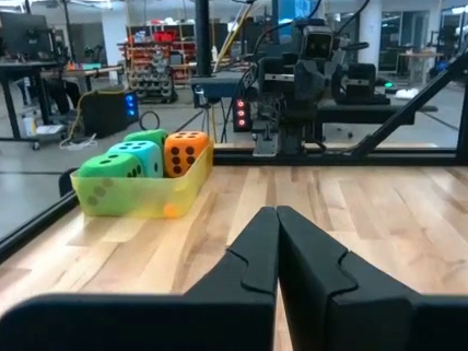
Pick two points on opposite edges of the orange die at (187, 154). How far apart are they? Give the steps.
True span ≈ 7.2 cm
Endpoints: (164, 154), (200, 154)
Span in pixels = 200 − 164 = 36 px
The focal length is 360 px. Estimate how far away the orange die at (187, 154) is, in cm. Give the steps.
Distance from the camera = focal length × true span / span in pixels = 360 × 7.2 / 36 = 72.0 cm
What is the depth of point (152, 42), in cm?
515.0
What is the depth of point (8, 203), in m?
2.80
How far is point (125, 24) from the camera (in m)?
5.24
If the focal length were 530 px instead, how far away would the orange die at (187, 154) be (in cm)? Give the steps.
Distance from the camera = focal length × true span / span in pixels = 530 × 7.2 / 36 = 106.0 cm
